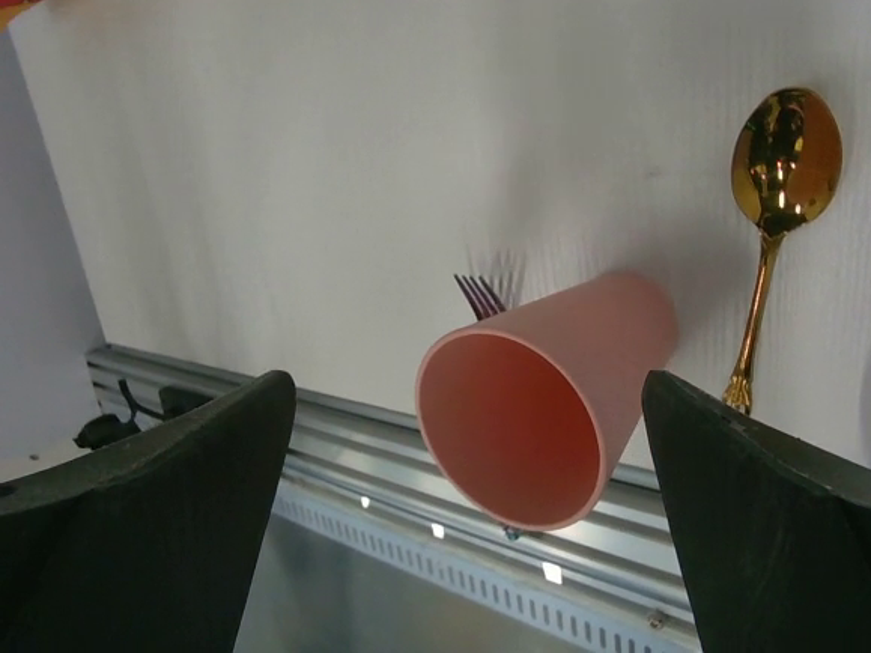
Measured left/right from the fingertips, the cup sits 27 mm right.
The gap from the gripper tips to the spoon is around 162 mm.
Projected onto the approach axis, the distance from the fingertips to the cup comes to 66 mm.
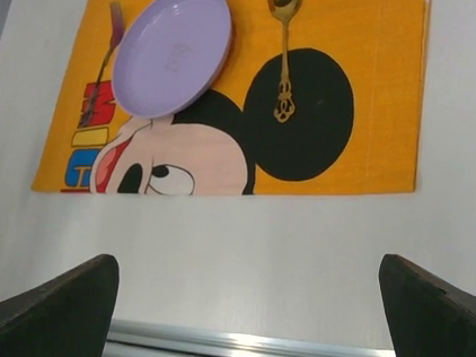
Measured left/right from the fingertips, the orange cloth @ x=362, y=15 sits 120 mm right.
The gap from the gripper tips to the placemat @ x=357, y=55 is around 383 mm.
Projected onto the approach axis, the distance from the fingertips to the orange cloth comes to 385 mm.
